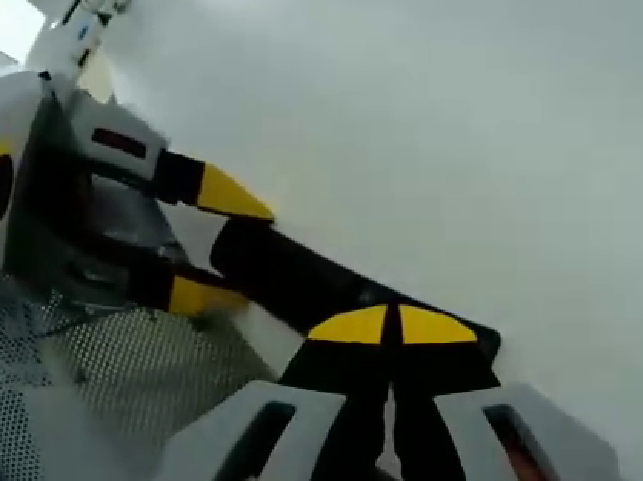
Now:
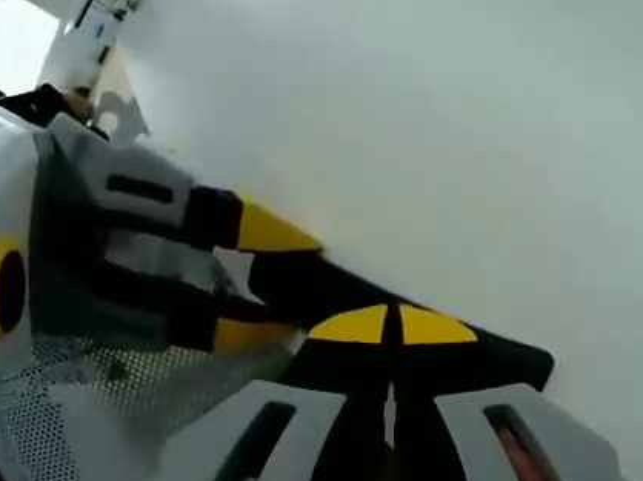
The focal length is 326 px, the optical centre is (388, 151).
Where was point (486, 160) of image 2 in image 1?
[444, 149]
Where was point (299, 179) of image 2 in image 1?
[269, 166]
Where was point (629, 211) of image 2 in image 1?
[583, 197]
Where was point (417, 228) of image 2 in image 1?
[378, 211]
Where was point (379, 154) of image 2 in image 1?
[345, 144]
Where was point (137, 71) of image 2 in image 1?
[119, 69]
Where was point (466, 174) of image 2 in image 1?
[425, 162]
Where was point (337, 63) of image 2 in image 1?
[312, 63]
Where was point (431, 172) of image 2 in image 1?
[392, 160]
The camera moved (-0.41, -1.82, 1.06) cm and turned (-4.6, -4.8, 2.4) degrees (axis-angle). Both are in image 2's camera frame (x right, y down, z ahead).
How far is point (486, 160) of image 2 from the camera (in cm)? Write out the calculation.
Same point in image 1: (444, 149)
Lens distortion: small
With the camera's turn undone = (444, 149) rotated by (4.6, 4.8, -2.4) degrees = (472, 119)
Parallax in y = 119 - 160 = -41 px
Pixels from centre = 119 - 151 = -32 px
Depth = (focal length · move down - pixels from centre · move ahead) / parallax = (326 · (-1.82) - (-32) · 1.06) / (-41) = (-593.32 - (-33.92)) / (-41) = -559.4 / (-41) = 13.6 cm
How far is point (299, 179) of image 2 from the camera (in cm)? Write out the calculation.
Same point in image 1: (269, 166)
Lens distortion: small
With the camera's turn undone = (269, 166) rotated by (4.6, 4.8, -2.4) degrees = (299, 144)
Parallax in y = 144 - 179 = -35 px
Pixels from centre = 144 - 151 = -7 px
Depth = (focal length · move down - pixels from centre · move ahead) / parallax = (326 · (-1.82) - (-7) · 1.06) / (-35) = (-593.32 - (-7.42)) / (-35) = -585.9 / (-35) = 16.7 cm
